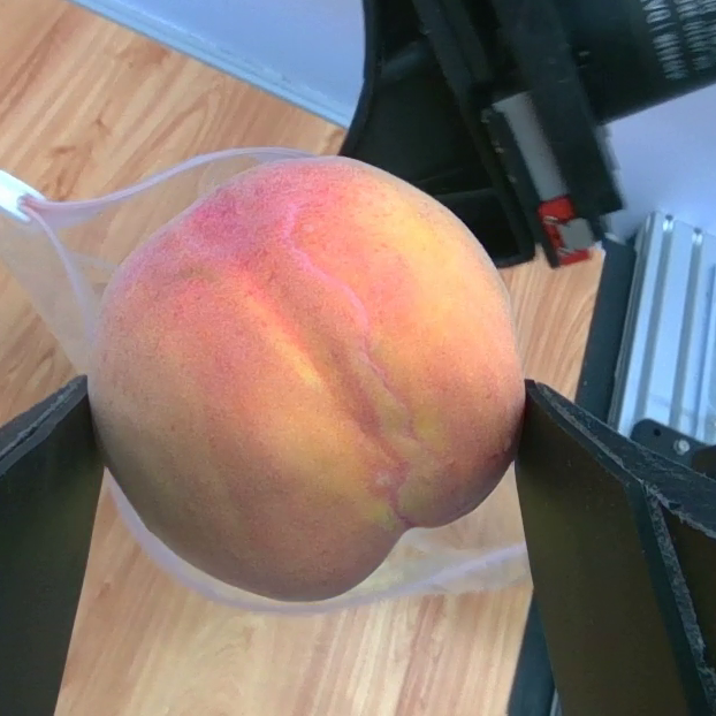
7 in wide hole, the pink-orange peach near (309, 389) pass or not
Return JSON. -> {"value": true}
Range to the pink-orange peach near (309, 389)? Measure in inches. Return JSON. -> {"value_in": 4}
